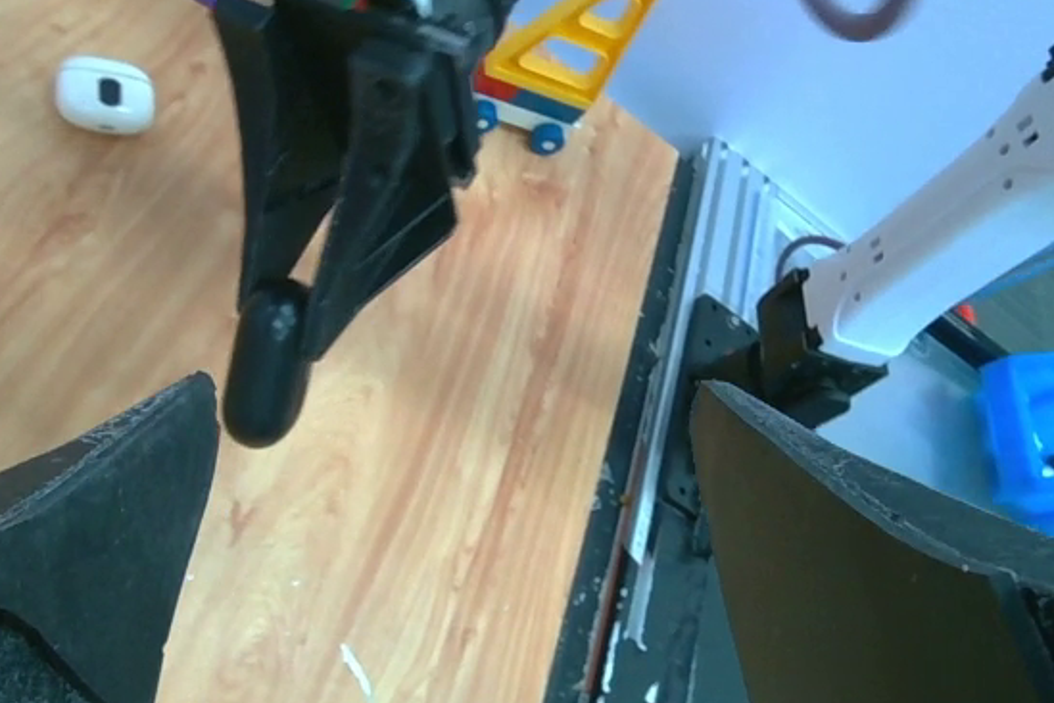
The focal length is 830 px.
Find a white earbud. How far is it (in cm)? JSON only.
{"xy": [104, 89], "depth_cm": 47.1}
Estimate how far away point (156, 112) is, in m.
0.511
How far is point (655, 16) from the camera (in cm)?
76.6
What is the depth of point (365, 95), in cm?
25.7
